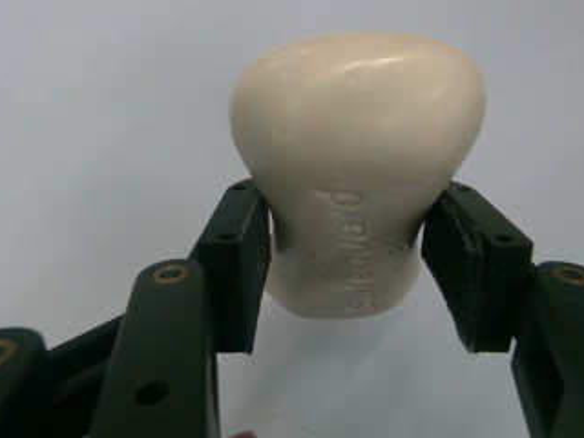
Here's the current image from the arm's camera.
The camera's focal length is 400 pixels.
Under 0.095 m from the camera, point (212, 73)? no
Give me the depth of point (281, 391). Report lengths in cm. Maybe 16.4 cm.
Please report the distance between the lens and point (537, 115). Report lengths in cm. Estimated at 19.7 cm.
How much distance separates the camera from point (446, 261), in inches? Point (446, 261) sits about 3.7 in away.
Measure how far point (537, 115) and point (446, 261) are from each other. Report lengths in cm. That's roughly 15.3 cm.
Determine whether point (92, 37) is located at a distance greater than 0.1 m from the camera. yes
